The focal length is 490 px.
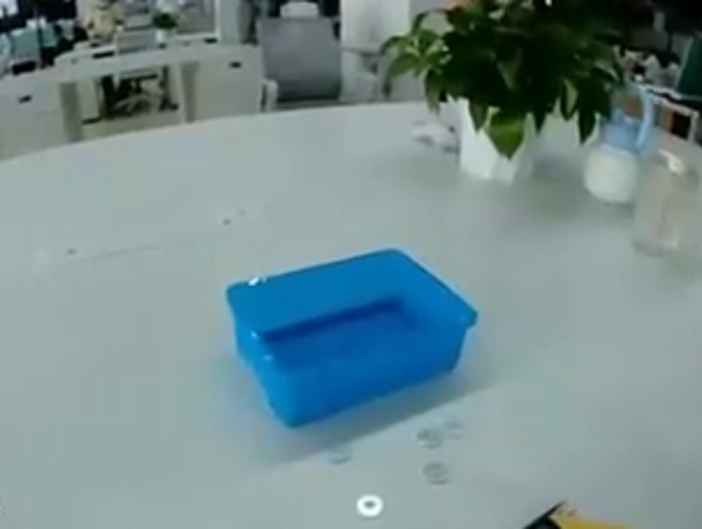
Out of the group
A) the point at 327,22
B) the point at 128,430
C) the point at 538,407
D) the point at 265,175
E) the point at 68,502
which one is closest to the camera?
the point at 68,502

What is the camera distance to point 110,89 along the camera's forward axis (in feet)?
13.931

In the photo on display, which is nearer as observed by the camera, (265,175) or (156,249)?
(156,249)

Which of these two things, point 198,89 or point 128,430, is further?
point 198,89

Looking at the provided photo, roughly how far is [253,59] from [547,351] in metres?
2.538

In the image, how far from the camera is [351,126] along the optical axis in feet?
3.457

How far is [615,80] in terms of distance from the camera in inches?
25.17

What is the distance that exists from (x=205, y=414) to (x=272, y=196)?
413 mm

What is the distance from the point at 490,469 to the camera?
305mm

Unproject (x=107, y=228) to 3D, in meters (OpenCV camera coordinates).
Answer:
(-0.317, -0.050, 0.586)

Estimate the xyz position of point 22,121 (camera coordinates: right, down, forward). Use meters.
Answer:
(-1.693, -0.782, 2.073)

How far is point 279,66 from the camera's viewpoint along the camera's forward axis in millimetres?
2422

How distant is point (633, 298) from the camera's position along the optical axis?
50.5 centimetres

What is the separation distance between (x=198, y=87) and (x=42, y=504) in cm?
280.1

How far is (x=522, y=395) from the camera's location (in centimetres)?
36.9

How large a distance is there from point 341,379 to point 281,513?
10.0 cm

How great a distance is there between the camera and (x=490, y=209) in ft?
2.244

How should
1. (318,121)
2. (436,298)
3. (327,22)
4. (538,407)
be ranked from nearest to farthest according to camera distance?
(538,407) → (436,298) → (318,121) → (327,22)

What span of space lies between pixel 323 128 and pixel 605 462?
0.871 meters

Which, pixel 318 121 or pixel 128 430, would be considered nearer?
pixel 128 430

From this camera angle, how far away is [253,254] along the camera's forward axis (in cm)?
54.3

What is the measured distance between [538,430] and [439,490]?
0.099m

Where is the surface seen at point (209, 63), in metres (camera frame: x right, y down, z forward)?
(-0.781, -1.170, 2.581)
